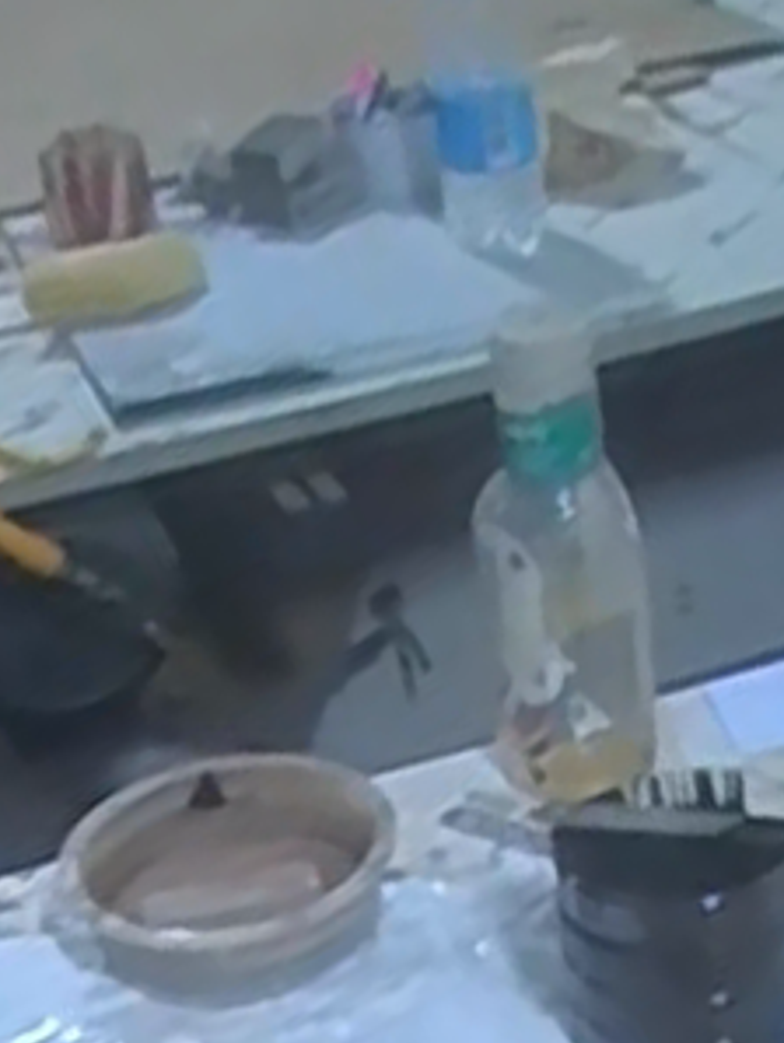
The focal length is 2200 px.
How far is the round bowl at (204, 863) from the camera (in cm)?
87.3
